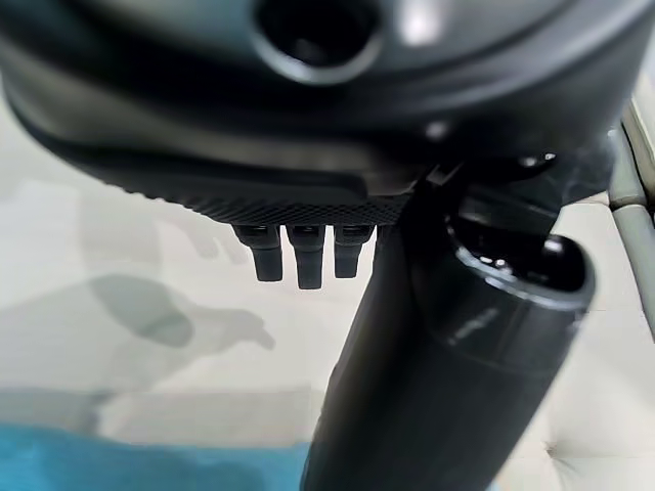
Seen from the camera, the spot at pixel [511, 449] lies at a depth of 74 mm.
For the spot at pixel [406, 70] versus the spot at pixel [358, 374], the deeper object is the spot at pixel [358, 374].
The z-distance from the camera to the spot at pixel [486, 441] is 68 mm.
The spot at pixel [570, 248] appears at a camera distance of 64 mm.
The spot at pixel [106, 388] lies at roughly 187 mm from the camera.
